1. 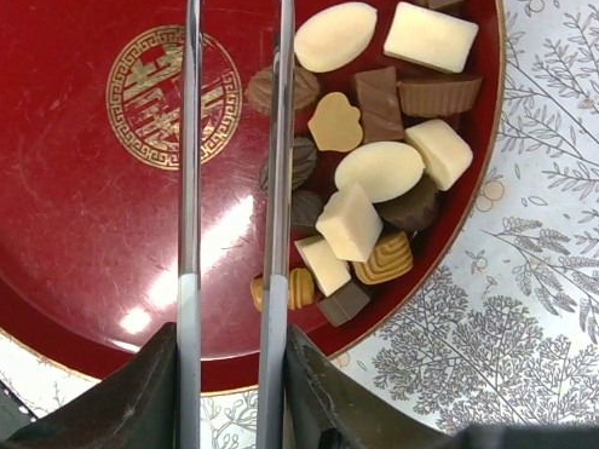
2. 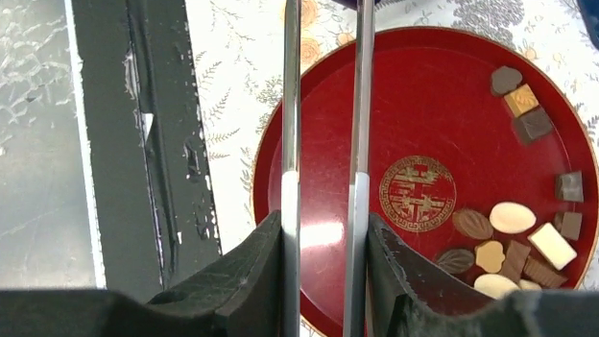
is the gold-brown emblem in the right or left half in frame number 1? Left.
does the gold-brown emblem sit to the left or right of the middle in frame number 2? Right.
